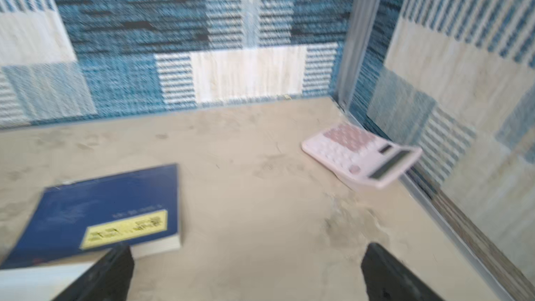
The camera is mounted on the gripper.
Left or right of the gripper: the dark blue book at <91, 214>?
left
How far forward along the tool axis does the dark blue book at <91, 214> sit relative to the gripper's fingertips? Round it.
0.16 metres
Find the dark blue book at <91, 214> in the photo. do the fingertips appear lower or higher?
lower
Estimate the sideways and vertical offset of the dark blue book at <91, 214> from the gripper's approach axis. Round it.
0.20 metres left, 0.15 metres down
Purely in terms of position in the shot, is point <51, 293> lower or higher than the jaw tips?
lower
